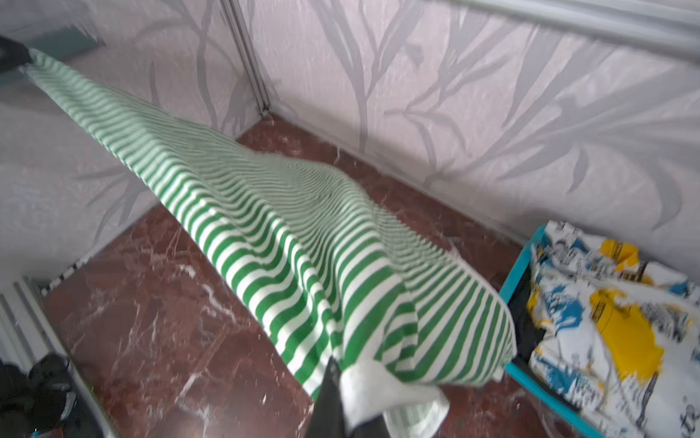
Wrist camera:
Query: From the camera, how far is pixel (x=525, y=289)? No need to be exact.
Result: around 16in
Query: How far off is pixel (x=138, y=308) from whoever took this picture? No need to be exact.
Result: around 21in
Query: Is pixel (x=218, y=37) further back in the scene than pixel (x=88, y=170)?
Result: yes
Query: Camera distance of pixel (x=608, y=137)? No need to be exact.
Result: around 15in
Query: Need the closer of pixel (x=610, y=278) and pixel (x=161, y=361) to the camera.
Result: pixel (x=610, y=278)
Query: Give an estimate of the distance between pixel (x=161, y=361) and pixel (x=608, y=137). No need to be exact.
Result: around 32in
